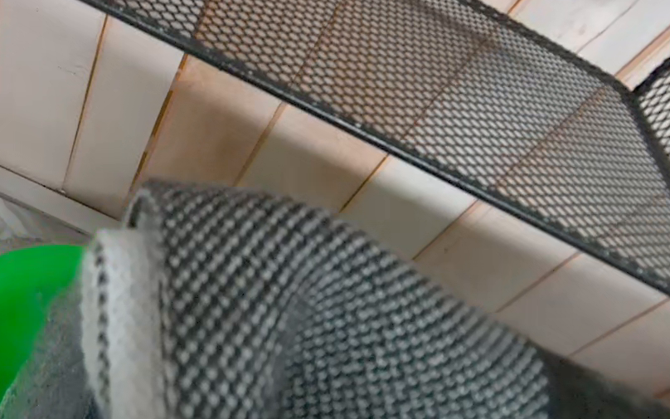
If I'm looking through this camera, how far away is the spot at pixel (x=1, y=310)?
[A] 9 inches
[B] 2 inches
[C] 4 inches
[D] 20 inches
[A] 9 inches
If I'm looking through this camera, how far away is the spot at pixel (x=204, y=105)?
[A] 19 inches
[B] 13 inches
[B] 13 inches
If I'm looking through this camera, how far away is the spot at pixel (x=156, y=80)?
[A] 6 inches
[B] 4 inches
[C] 13 inches
[D] 9 inches
[C] 13 inches
If I'm looking through this camera, how far away is the spot at pixel (x=539, y=263)?
[A] 8 inches
[B] 4 inches
[C] 17 inches
[D] 2 inches
[C] 17 inches
If I'm looking through this camera, how far away is the spot at pixel (x=648, y=299)?
[A] 11 inches
[B] 17 inches
[C] 27 inches
[D] 7 inches
[B] 17 inches
